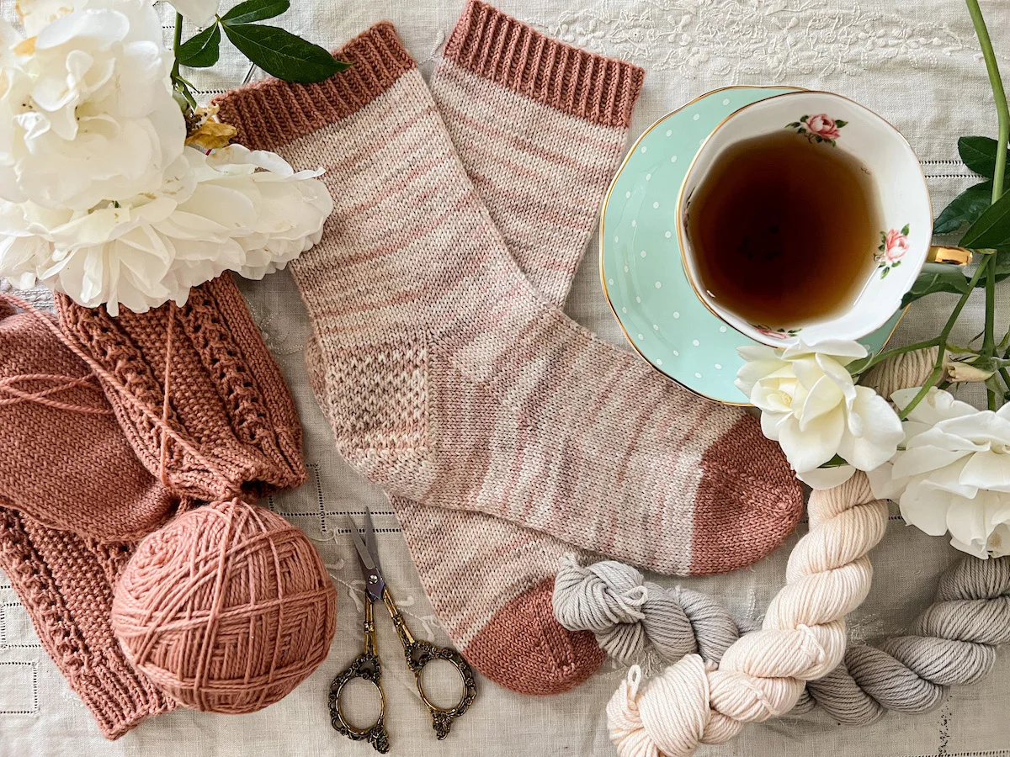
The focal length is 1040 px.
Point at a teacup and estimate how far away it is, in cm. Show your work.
Position in the image: (883, 180)
Edge pixels: (766, 101), (895, 311)
Apparent size = √((895 − 766)² + (311 − 101)²) = 246 px
Real size ≈ 9.7 cm
Depth = focal length × real size / apparent size = 1040 × 9.7 / 246 = 41.0 cm
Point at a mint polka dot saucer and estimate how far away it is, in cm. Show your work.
Position in the image: (657, 253)
Edge pixels: (663, 117), (691, 389)
Apparent size = √((691 − 663)² + (389 − 117)²) = 273 px
Real size ≈ 12.0 cm
Depth = focal length × real size / apparent size = 1040 × 12.0 / 273 = 45.7 cm
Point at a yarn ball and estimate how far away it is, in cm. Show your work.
Position in the image: (225, 609)
Edge pixels: (112, 609), (334, 606)
Apparent size = √((334 − 112)² + (609 − 606)²) = 222 px
Real size ≈ 9.1 cm
Depth = focal length × real size / apparent size = 1040 × 9.1 / 222 = 42.6 cm
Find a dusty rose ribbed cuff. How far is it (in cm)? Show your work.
Position in the image: (319, 100)
Edge pixels: (236, 128), (406, 51)
Apparent size = √((406 − 236)² + (128 − 51)²) = 187 px
Real size ≈ 8.4 cm
Depth = focal length × real size / apparent size = 1040 × 8.4 / 187 = 46.7 cm
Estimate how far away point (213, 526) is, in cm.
43.1
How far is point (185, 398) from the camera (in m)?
0.454
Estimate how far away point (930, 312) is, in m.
0.485
